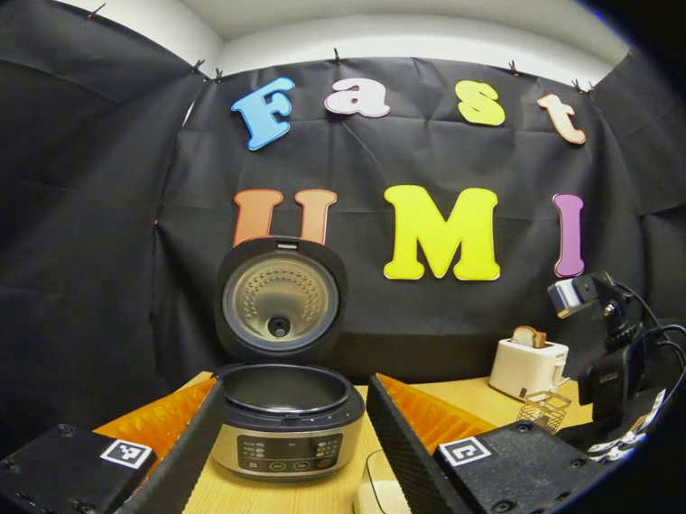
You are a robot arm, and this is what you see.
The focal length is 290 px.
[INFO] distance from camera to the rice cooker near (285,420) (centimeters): 25.4
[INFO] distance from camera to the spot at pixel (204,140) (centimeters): 86.2
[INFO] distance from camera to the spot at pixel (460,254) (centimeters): 72.4
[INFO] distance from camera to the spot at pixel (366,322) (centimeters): 72.7
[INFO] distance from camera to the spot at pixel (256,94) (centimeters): 89.4
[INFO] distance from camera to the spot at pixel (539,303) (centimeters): 68.4
